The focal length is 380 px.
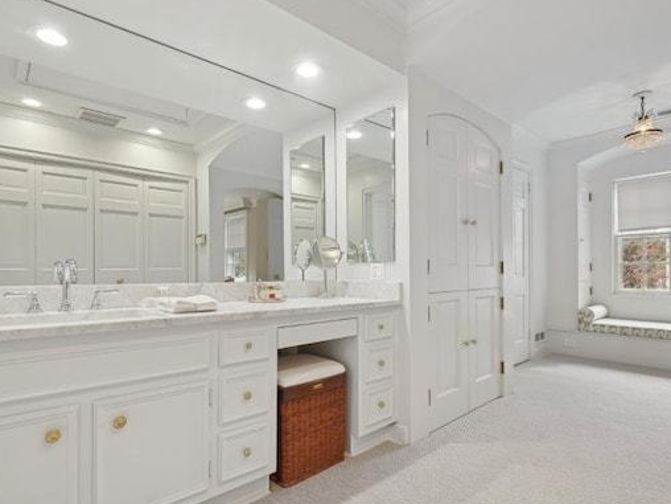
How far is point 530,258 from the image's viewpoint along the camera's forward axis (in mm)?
4537

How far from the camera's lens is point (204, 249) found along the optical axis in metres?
2.35

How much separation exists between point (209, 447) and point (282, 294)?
3.58ft

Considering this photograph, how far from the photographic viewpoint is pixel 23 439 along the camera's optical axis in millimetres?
1235

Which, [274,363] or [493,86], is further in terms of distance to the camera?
[493,86]

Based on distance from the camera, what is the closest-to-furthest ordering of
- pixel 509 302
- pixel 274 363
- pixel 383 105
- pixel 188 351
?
pixel 188 351 → pixel 274 363 → pixel 383 105 → pixel 509 302

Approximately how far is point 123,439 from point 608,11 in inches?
118

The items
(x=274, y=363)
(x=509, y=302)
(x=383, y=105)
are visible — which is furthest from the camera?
(x=509, y=302)

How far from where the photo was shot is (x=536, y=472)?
201 cm

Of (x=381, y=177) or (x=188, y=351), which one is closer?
(x=188, y=351)

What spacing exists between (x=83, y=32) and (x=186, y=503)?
2.19 metres

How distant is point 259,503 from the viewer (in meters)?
1.78

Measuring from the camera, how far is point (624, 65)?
99.0 inches

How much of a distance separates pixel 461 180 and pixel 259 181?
1508mm

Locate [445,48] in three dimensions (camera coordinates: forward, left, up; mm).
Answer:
(2340, -668, 1228)

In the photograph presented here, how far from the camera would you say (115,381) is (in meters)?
1.40

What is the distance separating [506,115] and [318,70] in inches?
71.2

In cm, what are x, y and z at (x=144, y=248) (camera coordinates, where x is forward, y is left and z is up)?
(216, 107, 2)

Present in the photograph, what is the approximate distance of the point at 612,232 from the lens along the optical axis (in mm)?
4839

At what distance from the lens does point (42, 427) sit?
127cm

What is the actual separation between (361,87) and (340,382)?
1.92m

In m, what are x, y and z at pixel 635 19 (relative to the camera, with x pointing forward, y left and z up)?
(2.05, -1.60, 1.24)

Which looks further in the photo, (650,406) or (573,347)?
(573,347)
